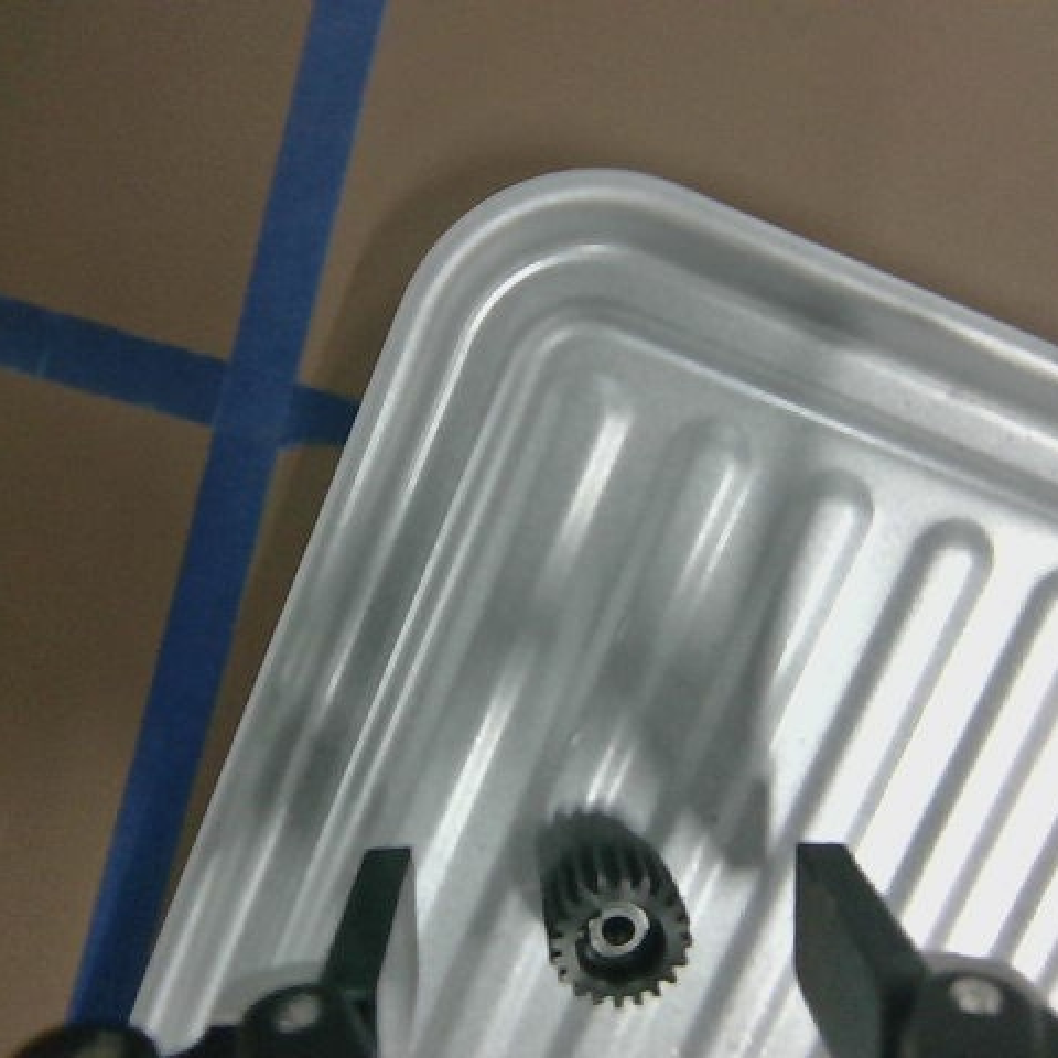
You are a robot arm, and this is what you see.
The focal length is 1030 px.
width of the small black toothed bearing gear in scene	2.0 cm
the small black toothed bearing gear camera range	15.2 cm
